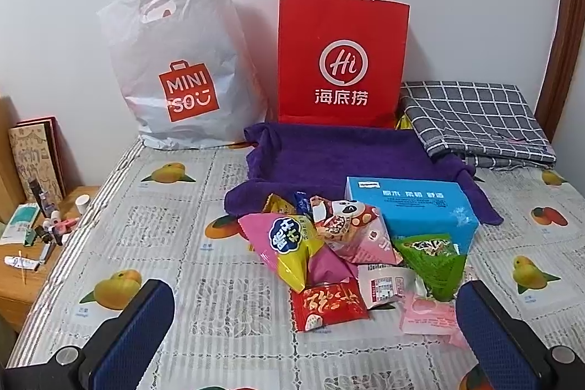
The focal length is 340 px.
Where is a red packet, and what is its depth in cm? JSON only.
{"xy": [329, 304], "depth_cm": 29.5}
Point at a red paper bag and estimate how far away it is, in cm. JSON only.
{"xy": [341, 48], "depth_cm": 54.2}
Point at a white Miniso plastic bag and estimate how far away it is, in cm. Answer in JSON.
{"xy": [179, 53], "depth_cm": 47.7}
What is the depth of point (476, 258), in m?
0.389
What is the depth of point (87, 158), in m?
0.722
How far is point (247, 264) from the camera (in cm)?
36.6
